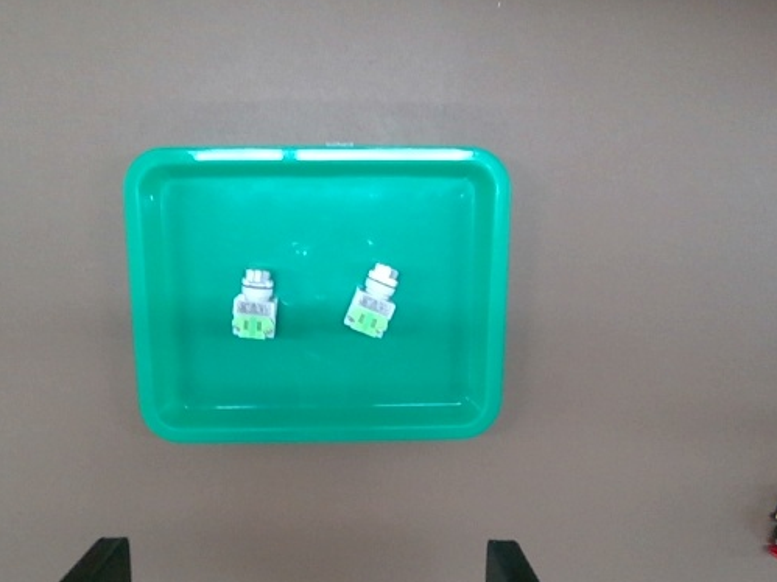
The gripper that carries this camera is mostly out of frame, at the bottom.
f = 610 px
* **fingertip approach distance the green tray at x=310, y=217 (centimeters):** 39.8
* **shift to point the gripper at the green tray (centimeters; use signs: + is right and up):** -2.5, 12.7
